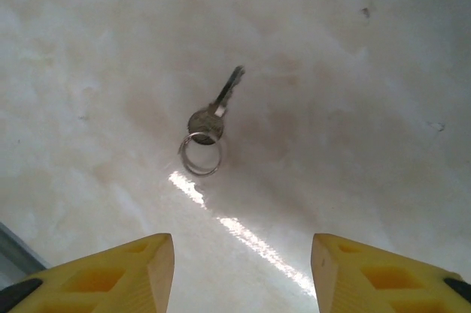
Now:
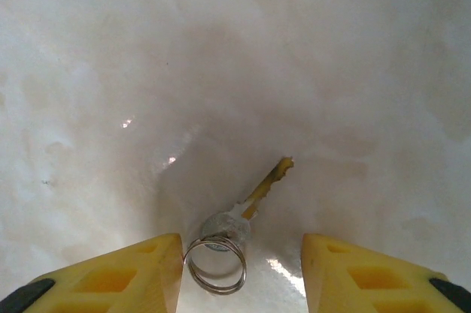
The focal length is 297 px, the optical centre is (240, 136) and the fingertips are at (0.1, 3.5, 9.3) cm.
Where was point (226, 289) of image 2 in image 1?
[205, 172]
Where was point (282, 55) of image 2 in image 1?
[233, 10]
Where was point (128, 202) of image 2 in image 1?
[139, 125]
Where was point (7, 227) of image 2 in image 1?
[53, 155]
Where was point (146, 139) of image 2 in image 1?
[149, 77]
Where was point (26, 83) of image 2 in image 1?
[68, 49]
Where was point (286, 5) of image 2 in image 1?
out of view
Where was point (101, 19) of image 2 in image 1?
[116, 1]
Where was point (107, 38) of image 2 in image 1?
[120, 13]
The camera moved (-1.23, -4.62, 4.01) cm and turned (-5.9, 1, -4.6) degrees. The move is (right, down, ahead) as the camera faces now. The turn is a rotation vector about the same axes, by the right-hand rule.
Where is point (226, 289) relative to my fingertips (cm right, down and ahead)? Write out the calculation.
Same point in image 1: (205, 172)
Lens distortion: small
With the camera's turn undone = (205, 172) rotated by (5.9, -1, 4.6) degrees = (198, 138)
Disparity in y = 138 − 289 = -151 px
Pixels from centre = 138 − 136 = 2 px
Depth = (focal length × move down − pixels from centre × move ahead) / disparity = (297 × (-4.62) − 2 × 4.01) / (-151) = (-1372.14 − 8.02) / (-151) = -1380.16 / (-151) = 9.1 cm
Right of the camera = (x − centre x) × depth / focal length = (226 − 240) × 9.1 / 297 = -0.4 cm
Down from the camera = (y − centre y) × depth / focal length = (289 − 136) × 9.1 / 297 = 4.7 cm
From the fingertips = (right, down, depth) − fingertips = (-0.4, 4.7, 9.1) − (0.1, 3.5, 9.3) = (-0.5, 1.2, -0.2) cm
If I closed now, would that point be between the fingertips? maybe
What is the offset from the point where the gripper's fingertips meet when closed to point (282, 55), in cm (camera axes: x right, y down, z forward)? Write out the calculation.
Same point in image 1: (233, 10)
Lens distortion: small
With the camera's turn undone = (233, 10) rotated by (5.9, -1, 4.6) degrees = (239, -28)
Disparity in y = -28 − 55 = -83 px
Pixels from centre = -28 − 136 = -164 px
Depth = (focal length × move down − pixels from centre × move ahead) / disparity = (297 × (-4.62) − (-164) × 4.01) / (-83) = (-1372.14 − (-657.64)) / (-83) = -714.5 / (-83) = 8.6 cm
Right of the camera = (x − centre x) × depth / focal length = (282 − 240) × 8.6 / 297 = 1.2 cm
Down from the camera = (y − centre y) × depth / focal length = (55 − 136) × 8.6 / 297 = -2.3 cm
From the fingertips = (right, down, depth) − fingertips = (1.2, -2.3, 8.6) − (0.1, 3.5, 9.3) = (1.1, -5.8, -0.7) cm
If I closed now, would that point be between the fingertips? no
